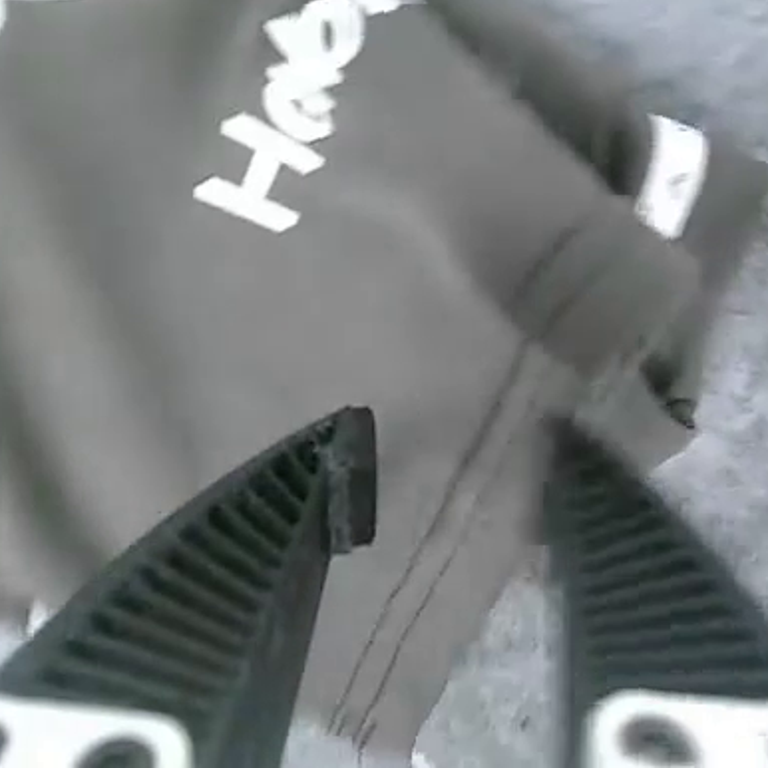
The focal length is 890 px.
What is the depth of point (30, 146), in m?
0.154
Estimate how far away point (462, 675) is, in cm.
22.2
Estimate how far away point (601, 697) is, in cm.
8.0
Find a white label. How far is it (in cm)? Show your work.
Location: (679, 156)
Edge pixels: (663, 235), (682, 123)
Apparent span = sqrt((682 - 663)^2 + (235 - 123)^2) = 114 px
Physical span: about 2.2 cm
Distance from the camera = focal length * physical span / apparent span = 890 * 2.2 / 114 = 17.2 cm
